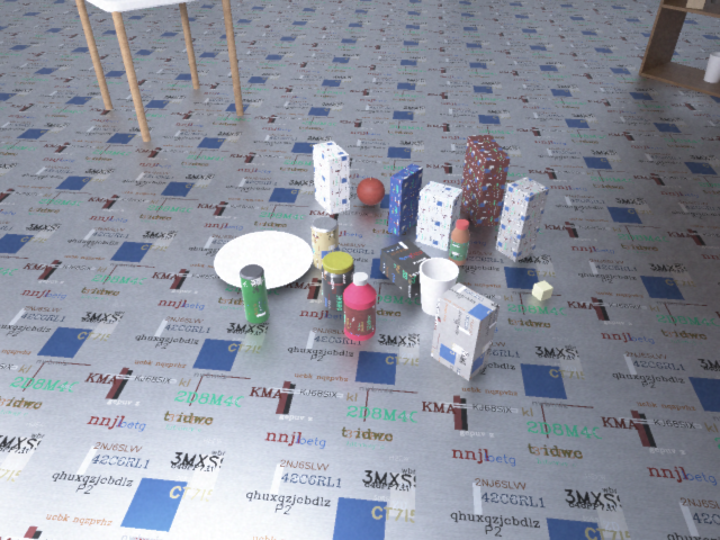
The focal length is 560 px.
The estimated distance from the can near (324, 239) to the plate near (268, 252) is 0.2 metres.
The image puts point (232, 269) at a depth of 1.4 metres.
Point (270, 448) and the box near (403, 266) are 0.5 metres apart.
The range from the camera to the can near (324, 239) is 1.3 metres.
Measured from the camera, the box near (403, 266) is 1.3 metres away.
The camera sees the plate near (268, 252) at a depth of 1.5 metres.
